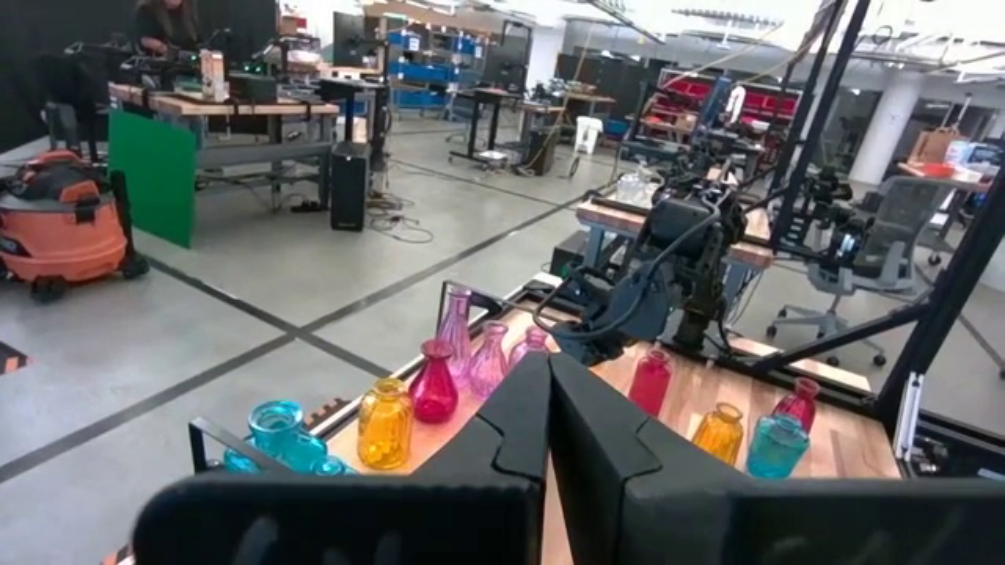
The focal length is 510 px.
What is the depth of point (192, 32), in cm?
352.2
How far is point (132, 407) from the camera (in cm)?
184.3
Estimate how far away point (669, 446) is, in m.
0.07
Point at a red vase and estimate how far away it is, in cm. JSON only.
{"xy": [434, 391], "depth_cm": 65.0}
